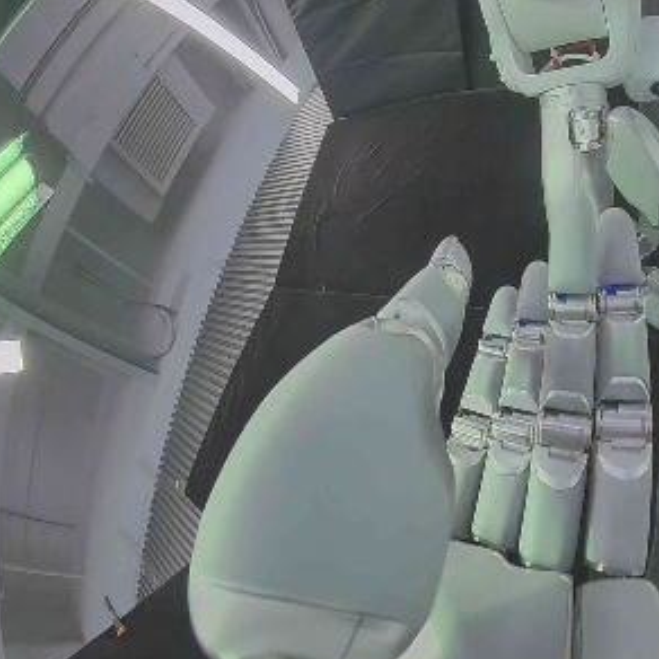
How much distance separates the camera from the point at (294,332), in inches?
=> 45.4
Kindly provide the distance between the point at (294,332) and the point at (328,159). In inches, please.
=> 27.2
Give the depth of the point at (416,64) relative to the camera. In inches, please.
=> 42.6
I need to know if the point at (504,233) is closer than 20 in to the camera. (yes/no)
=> no
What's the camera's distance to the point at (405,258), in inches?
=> 37.1
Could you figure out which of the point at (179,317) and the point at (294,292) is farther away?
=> point at (179,317)
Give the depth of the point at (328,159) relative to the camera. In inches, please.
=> 54.2
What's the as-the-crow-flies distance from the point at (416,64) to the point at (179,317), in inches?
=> 67.1
